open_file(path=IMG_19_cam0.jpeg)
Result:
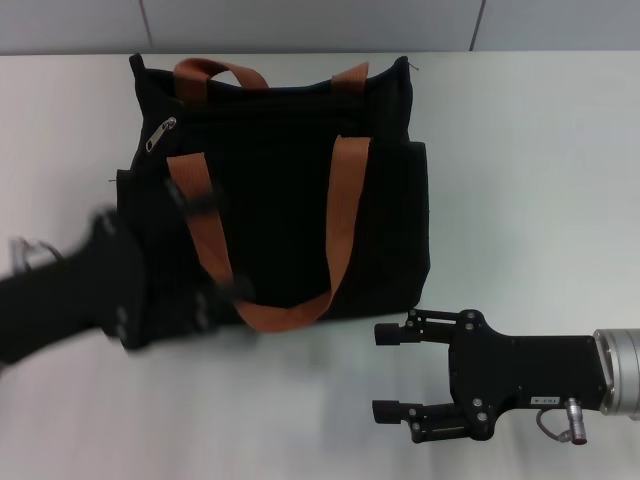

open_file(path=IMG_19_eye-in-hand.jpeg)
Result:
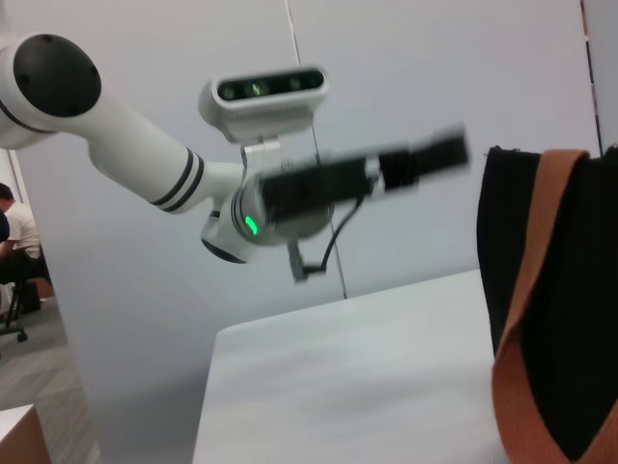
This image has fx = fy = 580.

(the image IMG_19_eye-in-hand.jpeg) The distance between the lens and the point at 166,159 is 498 mm.
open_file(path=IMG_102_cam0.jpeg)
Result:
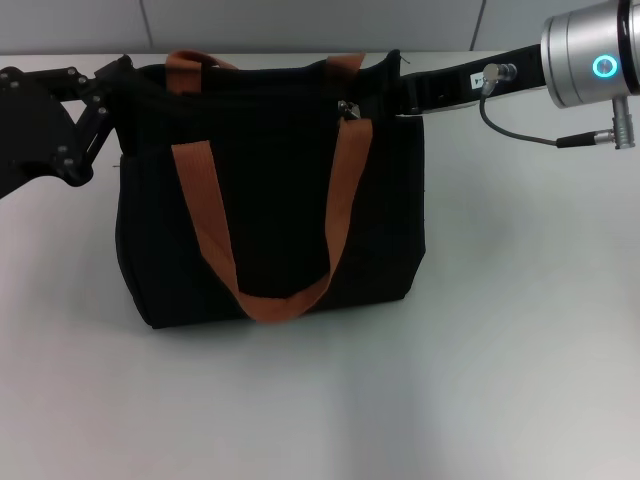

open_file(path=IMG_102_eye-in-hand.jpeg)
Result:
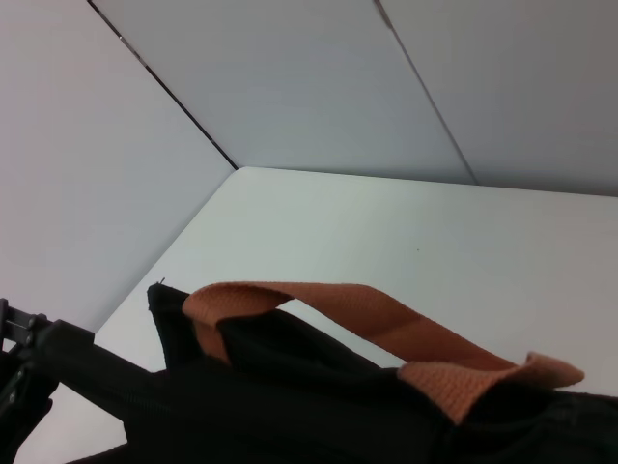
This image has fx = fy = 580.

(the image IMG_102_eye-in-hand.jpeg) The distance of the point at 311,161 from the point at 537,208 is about 303 mm.
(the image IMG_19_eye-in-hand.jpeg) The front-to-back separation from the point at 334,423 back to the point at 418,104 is 276 mm.
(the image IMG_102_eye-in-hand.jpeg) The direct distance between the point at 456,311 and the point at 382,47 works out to 215 mm.
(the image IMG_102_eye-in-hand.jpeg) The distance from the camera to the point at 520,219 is 478 mm.
